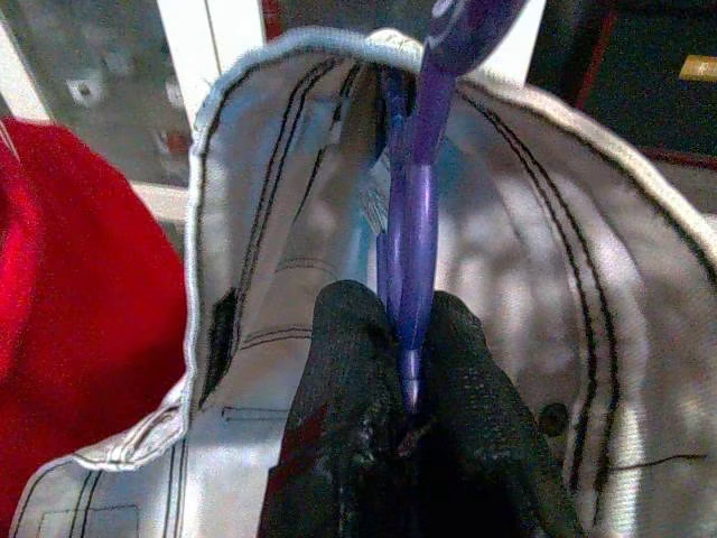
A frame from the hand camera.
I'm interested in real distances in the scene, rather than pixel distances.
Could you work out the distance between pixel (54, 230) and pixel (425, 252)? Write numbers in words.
Two hundred seventy-six millimetres

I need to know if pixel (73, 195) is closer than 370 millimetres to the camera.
Yes

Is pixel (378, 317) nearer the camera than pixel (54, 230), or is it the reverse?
Pixel (378, 317)

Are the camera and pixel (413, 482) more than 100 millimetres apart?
No

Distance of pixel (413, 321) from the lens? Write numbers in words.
Seventy-four millimetres

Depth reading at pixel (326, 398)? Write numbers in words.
Sixty-one millimetres

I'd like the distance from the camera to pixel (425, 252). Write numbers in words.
Seventy-four millimetres

